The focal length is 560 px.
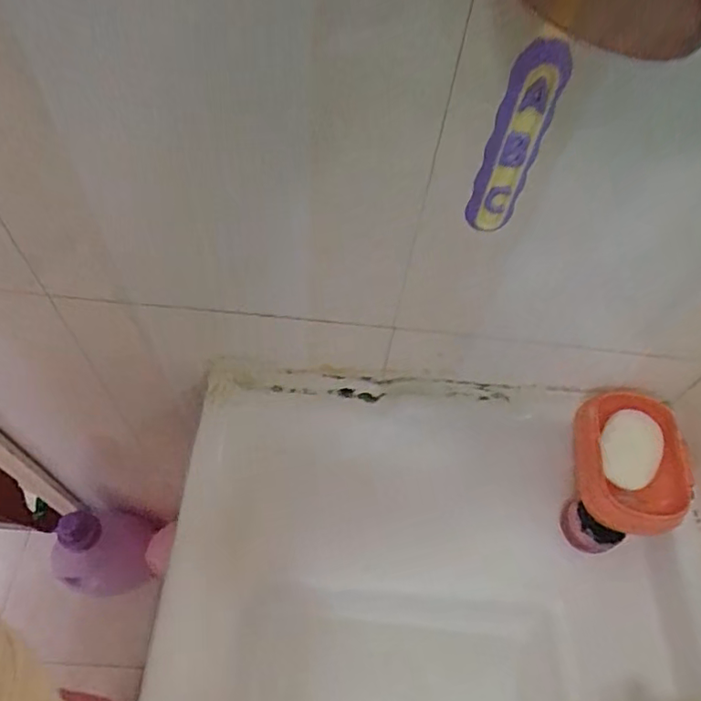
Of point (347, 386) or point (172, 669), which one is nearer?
point (172, 669)

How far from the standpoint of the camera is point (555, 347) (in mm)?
497

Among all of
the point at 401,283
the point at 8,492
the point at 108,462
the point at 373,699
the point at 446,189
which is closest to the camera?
the point at 446,189

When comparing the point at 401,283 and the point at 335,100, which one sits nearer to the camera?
the point at 335,100

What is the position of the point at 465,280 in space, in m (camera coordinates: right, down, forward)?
(0.091, -0.055, 0.440)

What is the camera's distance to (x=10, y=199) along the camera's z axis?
0.394m

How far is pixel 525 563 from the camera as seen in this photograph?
0.522m

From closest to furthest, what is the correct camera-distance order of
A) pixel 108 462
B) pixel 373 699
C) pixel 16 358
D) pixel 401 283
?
pixel 401 283 < pixel 373 699 < pixel 16 358 < pixel 108 462

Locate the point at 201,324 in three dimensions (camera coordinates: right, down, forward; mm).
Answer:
(-137, -24, 510)

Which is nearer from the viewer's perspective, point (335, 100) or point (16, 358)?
point (335, 100)

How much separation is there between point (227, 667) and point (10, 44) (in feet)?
1.611

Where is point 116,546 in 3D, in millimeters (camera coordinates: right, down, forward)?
(-433, 362, 1028)

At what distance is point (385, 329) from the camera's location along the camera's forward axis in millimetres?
492

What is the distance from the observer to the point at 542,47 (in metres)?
0.188

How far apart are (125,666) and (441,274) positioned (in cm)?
108.7

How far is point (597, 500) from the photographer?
492 millimetres

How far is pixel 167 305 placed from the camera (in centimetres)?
48.7

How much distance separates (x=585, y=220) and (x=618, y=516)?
270mm

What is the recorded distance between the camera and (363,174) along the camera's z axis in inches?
13.84

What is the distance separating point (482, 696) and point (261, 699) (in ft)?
0.659

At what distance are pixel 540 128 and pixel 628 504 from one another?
15.51 inches

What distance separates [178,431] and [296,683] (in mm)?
369

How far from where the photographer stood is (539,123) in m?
0.205
